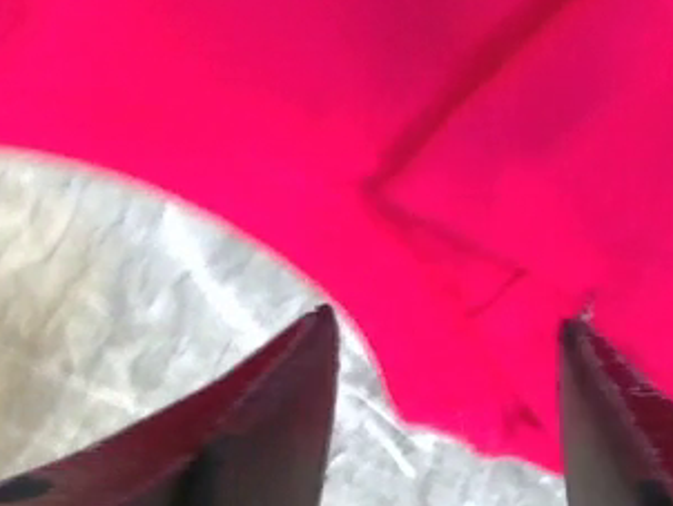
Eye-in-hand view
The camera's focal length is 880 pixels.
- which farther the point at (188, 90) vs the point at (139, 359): The point at (139, 359).
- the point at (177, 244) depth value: 21.5 cm.
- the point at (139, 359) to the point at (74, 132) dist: 6.3 cm.
